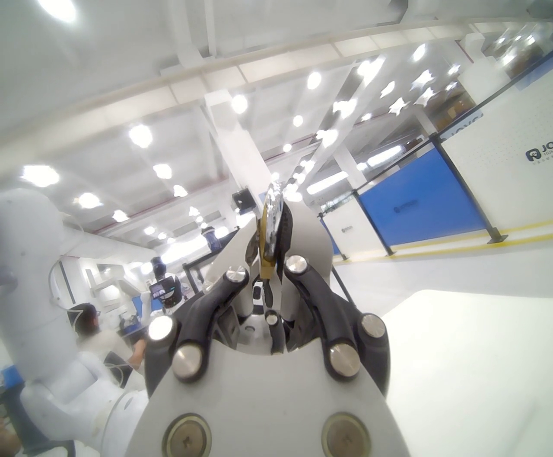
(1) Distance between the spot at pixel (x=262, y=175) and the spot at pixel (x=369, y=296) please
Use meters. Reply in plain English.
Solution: The distance is about 3.37 metres.
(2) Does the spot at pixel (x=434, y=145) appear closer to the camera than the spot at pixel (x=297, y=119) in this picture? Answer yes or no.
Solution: Yes
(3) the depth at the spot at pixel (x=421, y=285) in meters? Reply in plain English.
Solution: About 1.96 metres.
